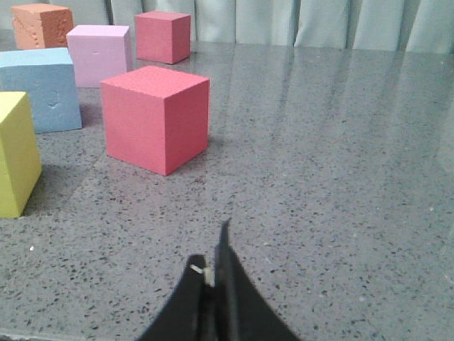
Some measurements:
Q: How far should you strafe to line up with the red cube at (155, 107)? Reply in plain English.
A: In the left-right direction, the red cube at (155, 107) is displaced from the claw by 1.6 inches left.
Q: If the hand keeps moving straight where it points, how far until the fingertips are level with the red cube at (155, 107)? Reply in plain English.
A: Along the gripper's pointing direction, the red cube at (155, 107) lies ahead of the fingertips by 7.3 inches.
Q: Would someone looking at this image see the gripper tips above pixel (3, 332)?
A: Yes.
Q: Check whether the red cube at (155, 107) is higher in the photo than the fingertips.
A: Yes.
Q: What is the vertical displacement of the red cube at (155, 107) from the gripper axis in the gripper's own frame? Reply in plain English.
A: From the hand camera's perspective, the red cube at (155, 107) is offset from the gripper centerline by 0.5 inches up.
